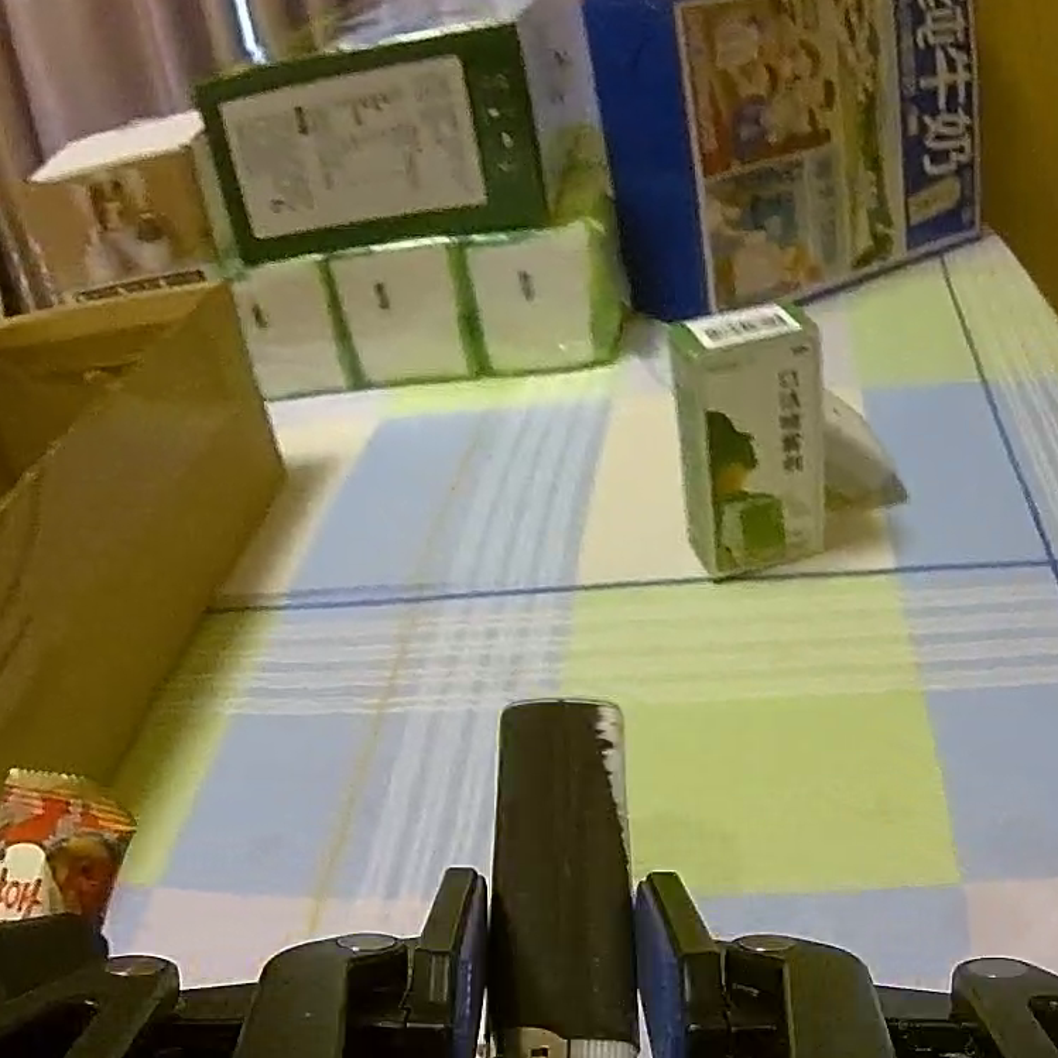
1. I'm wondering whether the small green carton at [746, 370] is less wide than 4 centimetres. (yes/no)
no
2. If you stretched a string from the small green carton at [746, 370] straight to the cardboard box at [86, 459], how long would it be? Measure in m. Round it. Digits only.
0.28
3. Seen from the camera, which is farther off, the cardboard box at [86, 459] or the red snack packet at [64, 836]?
cardboard box
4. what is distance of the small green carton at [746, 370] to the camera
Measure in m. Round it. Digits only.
0.41
